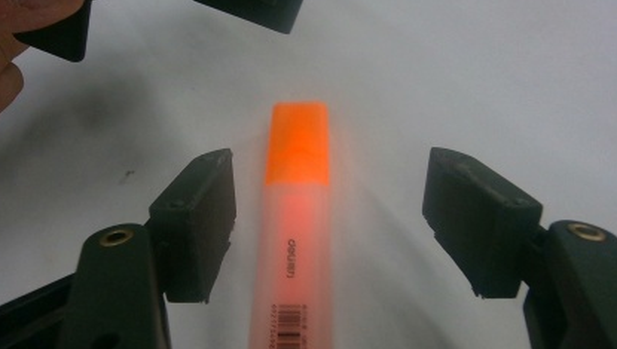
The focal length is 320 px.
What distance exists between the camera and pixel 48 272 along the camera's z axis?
0.390 ft

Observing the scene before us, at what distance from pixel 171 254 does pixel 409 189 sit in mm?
93

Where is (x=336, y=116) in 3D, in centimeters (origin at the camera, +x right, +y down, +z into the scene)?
(1.3, -2.7, 15.2)

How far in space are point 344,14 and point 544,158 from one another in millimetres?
133

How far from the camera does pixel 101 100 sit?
165mm

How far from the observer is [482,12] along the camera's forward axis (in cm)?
18.9

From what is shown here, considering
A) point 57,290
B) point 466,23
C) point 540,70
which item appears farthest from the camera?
point 466,23

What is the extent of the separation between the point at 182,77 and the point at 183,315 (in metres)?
0.12

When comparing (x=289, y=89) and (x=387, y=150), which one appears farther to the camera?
(x=289, y=89)

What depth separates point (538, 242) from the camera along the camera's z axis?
0.07 metres

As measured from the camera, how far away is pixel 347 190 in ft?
0.43

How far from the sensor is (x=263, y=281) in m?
0.10

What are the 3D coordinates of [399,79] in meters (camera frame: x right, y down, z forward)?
(0.046, -0.048, 0.163)

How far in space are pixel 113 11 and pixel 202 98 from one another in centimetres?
10.9

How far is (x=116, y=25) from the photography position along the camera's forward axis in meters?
0.20

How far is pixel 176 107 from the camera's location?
160 millimetres

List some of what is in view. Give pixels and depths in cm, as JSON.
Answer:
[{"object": "orange highlighter", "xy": [298, 219], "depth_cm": 10.9}]

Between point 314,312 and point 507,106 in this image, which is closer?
point 314,312
